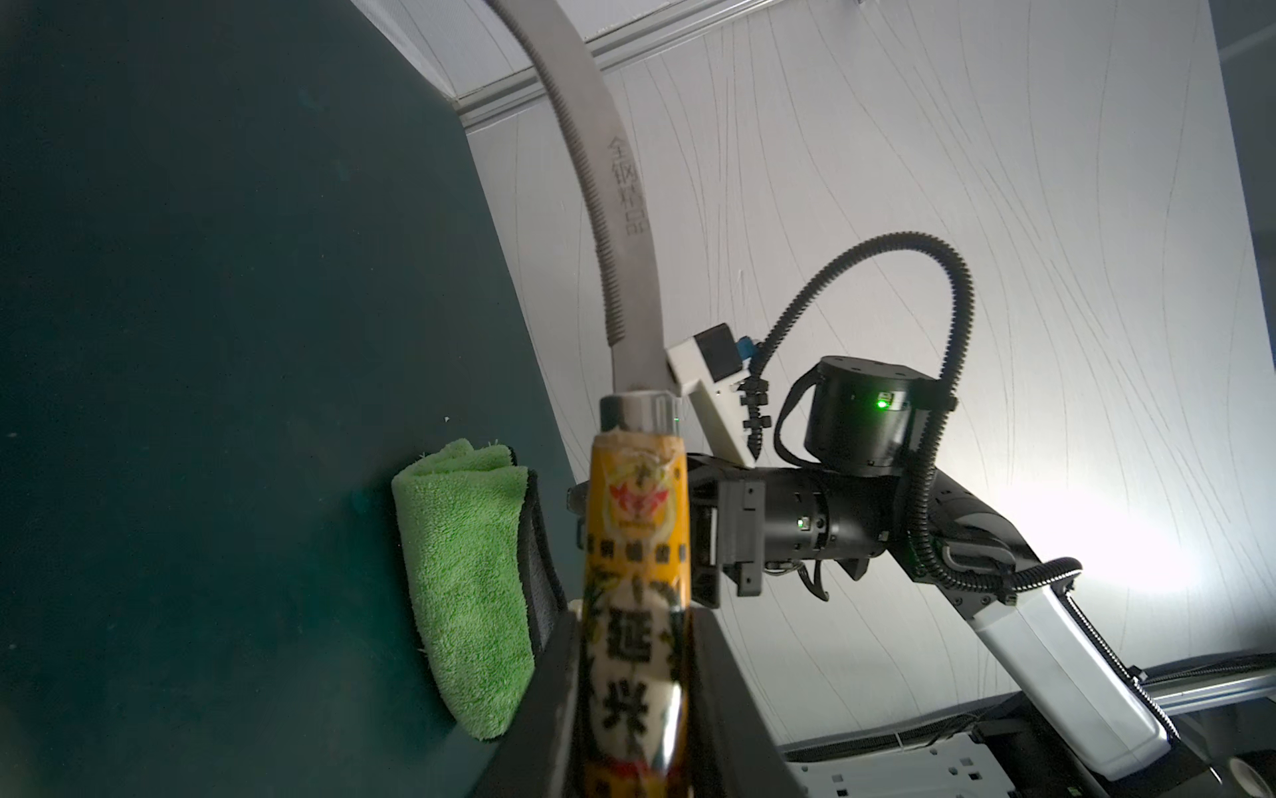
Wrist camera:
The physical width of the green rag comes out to 61 mm.
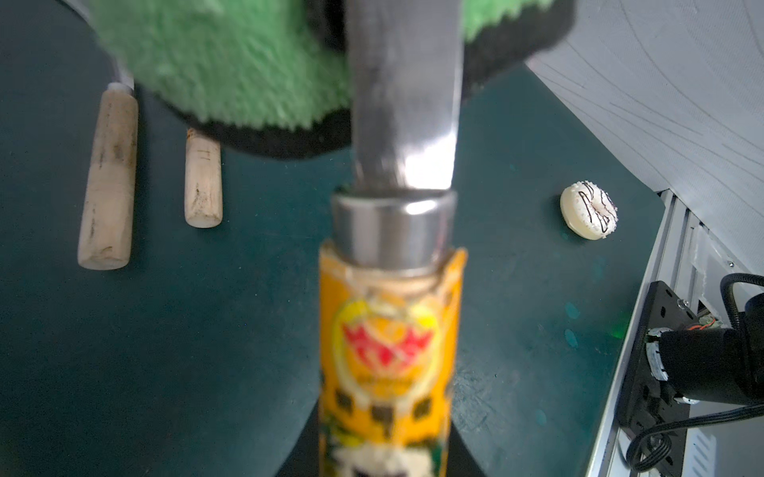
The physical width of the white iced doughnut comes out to 59 mm.
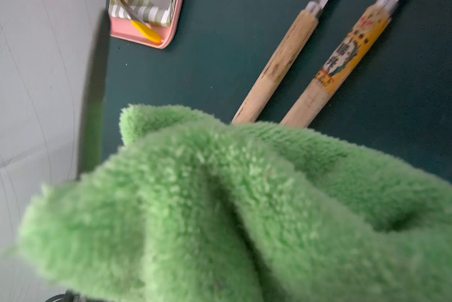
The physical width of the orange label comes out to 21 mm.
